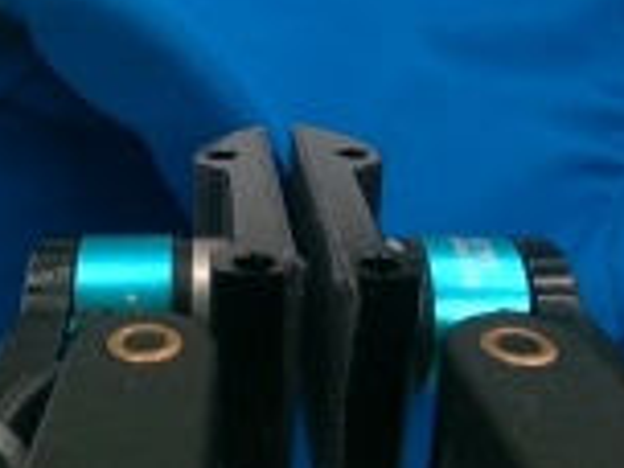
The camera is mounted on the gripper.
point (x=162, y=293) distance from lens: 9 centimeters.
lens-to-point (x=482, y=26) distance: 23 centimeters.
point (x=494, y=71) to point (x=359, y=268) straight line: 15 centimeters.
line length point (x=482, y=26) to point (x=552, y=301): 15 centimeters.
Distance (point (x=371, y=264), point (x=342, y=207)): 1 centimeter.
measured depth of point (x=342, y=207): 9 centimeters.
range to point (x=371, y=264): 8 centimeters.
